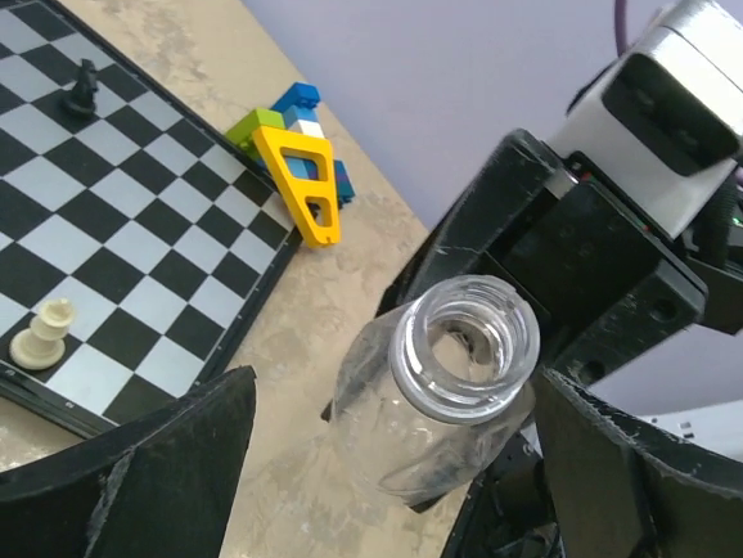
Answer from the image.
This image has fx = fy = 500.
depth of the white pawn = 28.6 cm
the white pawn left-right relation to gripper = left
